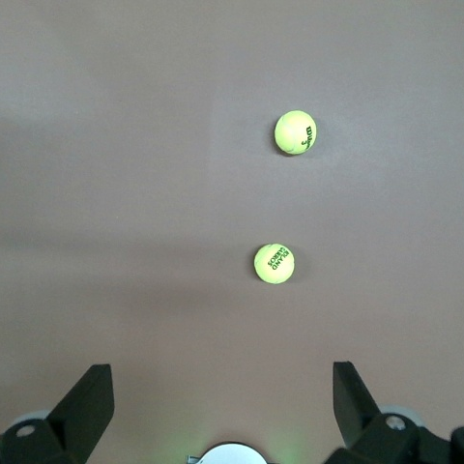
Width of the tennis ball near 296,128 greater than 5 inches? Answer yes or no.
no
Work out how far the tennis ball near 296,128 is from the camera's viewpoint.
Depth: 58.5 centimeters.
